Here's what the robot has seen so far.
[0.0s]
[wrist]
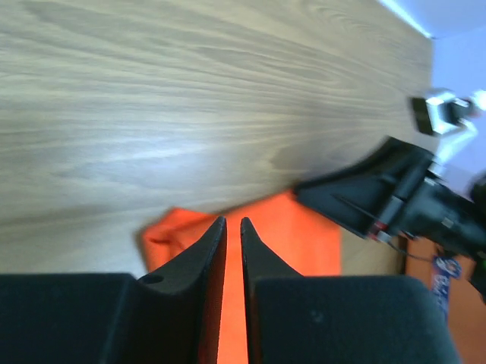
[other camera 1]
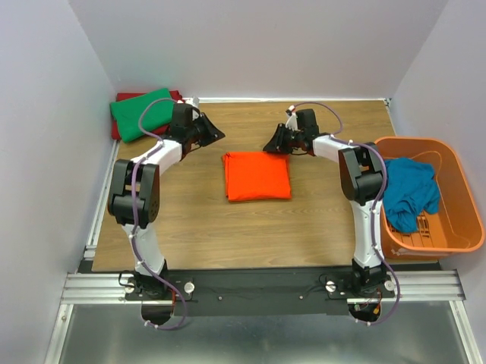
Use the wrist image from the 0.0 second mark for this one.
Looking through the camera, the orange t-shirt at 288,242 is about 12.3 inches away.
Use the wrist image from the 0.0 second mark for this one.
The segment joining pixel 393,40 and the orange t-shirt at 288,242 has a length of 16.7 inches.
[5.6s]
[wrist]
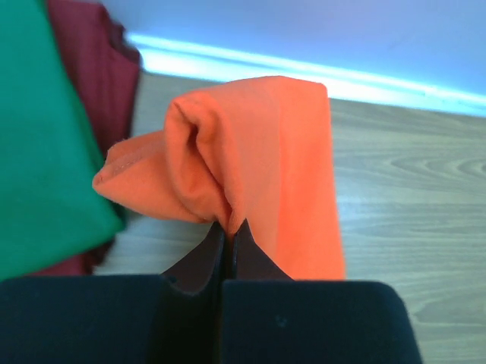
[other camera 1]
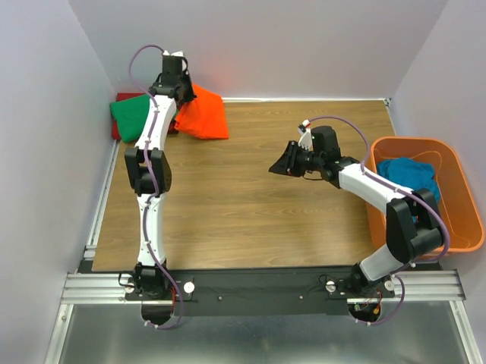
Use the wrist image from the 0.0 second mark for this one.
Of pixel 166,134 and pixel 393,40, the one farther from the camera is pixel 393,40.
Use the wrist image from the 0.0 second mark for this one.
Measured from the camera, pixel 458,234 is 11.5 inches away.
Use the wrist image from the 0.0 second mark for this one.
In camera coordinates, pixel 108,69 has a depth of 7.6 inches.
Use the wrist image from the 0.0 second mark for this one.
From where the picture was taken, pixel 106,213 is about 7.8 inches away.
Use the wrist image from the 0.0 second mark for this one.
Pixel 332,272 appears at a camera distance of 14.4 inches.
